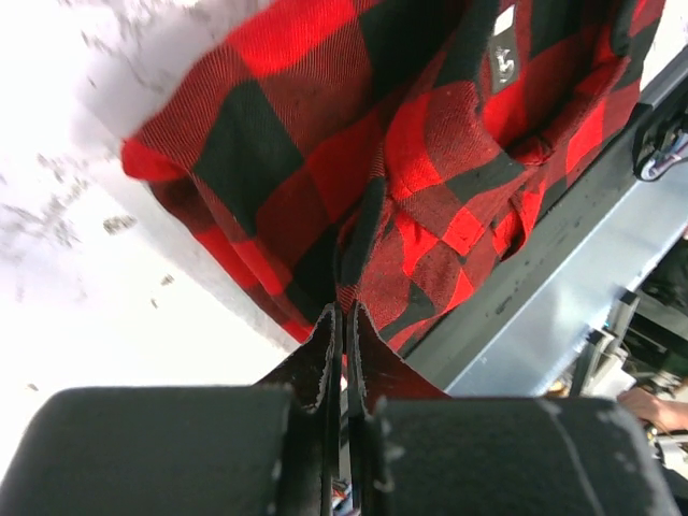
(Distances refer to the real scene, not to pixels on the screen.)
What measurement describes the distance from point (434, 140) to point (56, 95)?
0.395 ft

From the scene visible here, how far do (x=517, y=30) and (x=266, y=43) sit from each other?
4.78 inches

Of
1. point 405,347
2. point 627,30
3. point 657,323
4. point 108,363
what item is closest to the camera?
point 108,363

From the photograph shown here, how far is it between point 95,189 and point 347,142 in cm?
9.6

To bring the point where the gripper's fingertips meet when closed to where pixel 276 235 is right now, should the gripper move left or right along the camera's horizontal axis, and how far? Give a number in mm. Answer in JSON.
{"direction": "left", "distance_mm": 28}

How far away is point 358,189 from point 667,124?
17.93 inches

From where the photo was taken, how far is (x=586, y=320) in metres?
0.736

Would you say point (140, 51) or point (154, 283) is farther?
point (154, 283)

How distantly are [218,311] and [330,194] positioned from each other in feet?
0.262

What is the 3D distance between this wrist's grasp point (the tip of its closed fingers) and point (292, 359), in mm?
57

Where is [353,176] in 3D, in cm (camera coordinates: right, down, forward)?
(0.1, -3.7, 18.7)

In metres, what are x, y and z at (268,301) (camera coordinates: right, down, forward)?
(-0.039, 0.020, 0.200)

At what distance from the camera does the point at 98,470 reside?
0.100ft

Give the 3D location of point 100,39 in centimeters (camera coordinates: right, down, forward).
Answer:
(-7.4, -6.6, 12.4)

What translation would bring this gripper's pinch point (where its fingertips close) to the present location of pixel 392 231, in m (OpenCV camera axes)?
(0.020, -0.031, 0.032)

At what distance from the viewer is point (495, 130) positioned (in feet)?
0.700

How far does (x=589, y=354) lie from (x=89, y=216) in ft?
3.061

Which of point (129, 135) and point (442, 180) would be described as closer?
point (129, 135)

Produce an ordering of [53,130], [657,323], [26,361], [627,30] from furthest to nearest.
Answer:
[657,323], [627,30], [26,361], [53,130]

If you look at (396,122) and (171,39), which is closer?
(171,39)

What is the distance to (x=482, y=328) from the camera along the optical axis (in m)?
0.430

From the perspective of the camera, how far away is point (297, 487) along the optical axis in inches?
1.86

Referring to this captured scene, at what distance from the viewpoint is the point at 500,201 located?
19.8 centimetres

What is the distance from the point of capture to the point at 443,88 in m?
0.146

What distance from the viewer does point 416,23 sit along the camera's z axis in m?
0.163

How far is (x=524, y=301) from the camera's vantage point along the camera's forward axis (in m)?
0.473

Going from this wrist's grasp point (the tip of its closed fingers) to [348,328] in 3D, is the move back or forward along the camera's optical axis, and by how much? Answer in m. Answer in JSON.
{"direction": "back", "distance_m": 0.034}
